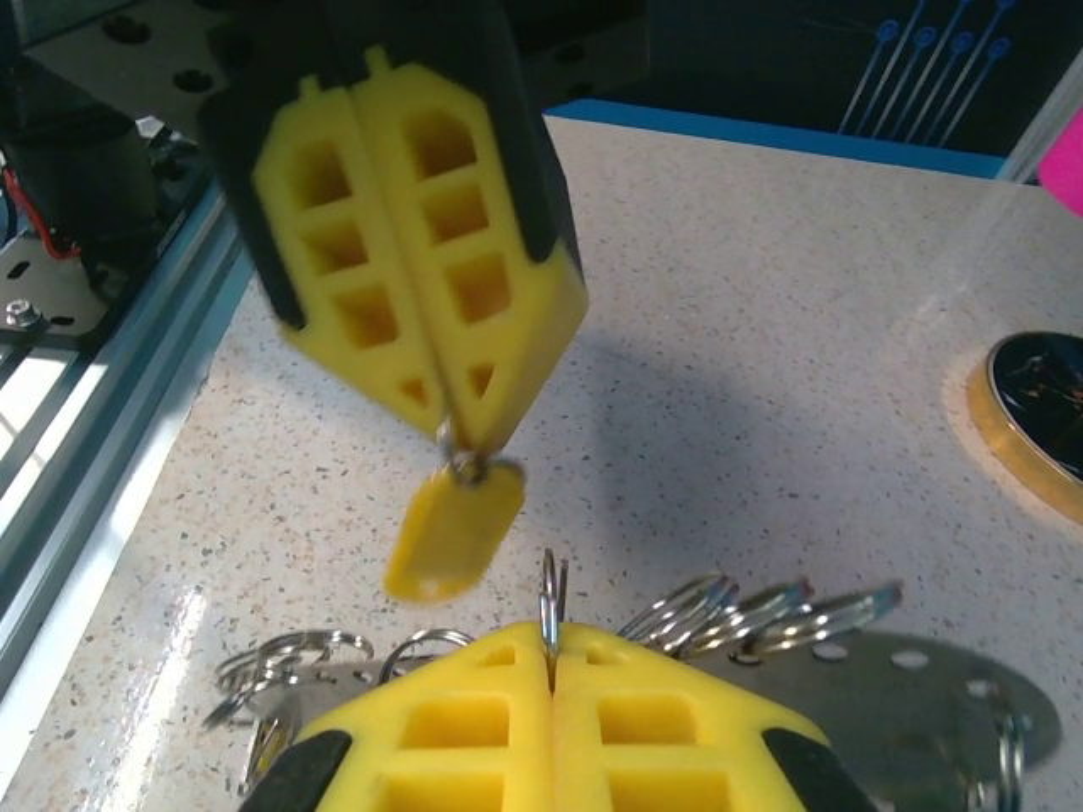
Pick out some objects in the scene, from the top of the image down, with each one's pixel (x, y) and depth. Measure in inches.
- gray metal plate: [137, 78], 4.5 in
- round gold-rimmed black disc: [1026, 400], 14.7 in

